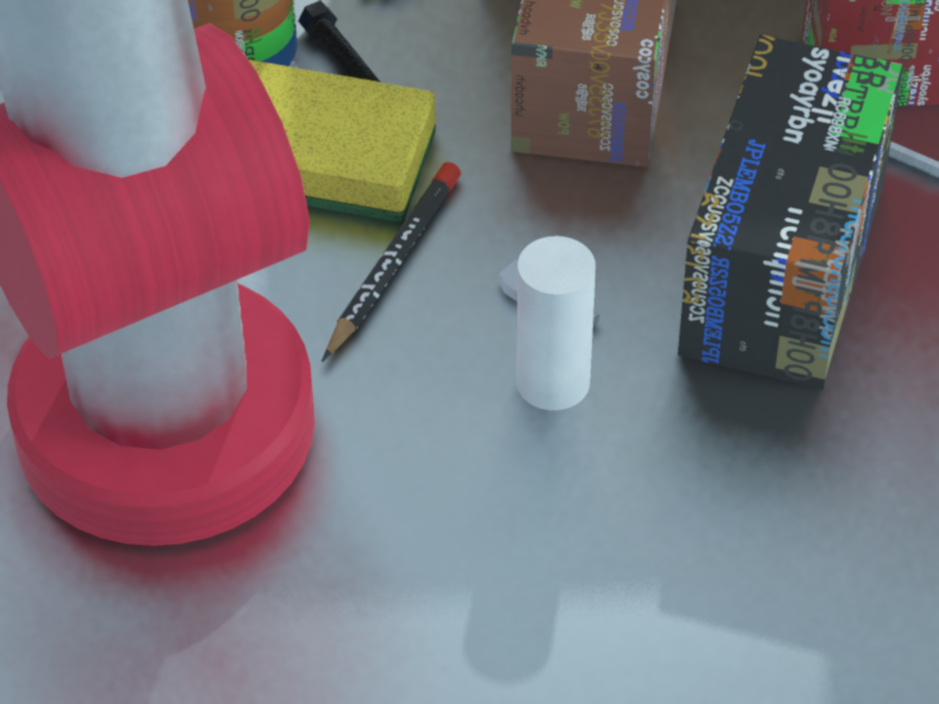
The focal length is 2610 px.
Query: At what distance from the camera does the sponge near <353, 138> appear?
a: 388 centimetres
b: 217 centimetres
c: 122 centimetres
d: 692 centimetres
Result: c
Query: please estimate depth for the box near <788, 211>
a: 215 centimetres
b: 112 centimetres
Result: b
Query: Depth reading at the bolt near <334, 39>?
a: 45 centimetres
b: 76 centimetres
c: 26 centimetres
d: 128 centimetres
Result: d
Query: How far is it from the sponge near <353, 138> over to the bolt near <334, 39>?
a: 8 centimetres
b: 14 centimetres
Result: a
